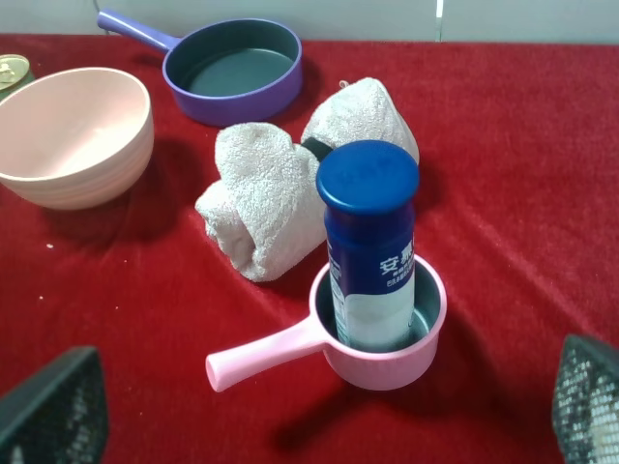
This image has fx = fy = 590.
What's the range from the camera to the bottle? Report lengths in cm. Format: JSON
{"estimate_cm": 28.3}
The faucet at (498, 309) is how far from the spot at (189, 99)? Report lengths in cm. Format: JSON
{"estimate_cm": null}
